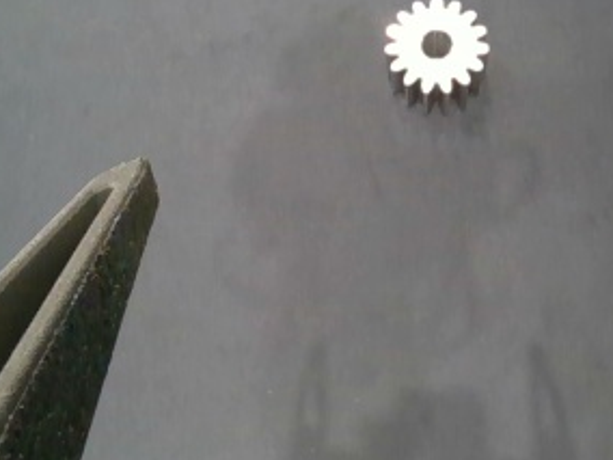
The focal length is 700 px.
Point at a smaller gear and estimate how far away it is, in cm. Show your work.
Pixel: (439, 50)
Edges: (391, 58), (484, 36)
Size in pixels = sqrt((484 - 391)^2 + (58 - 36)^2) = 96 px
True size: about 4.7 cm
Depth = focal length * true size / size in pixels = 700 * 4.7 / 96 = 34.3 cm
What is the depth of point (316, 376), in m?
0.349
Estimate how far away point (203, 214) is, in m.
0.369
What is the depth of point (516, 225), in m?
0.358
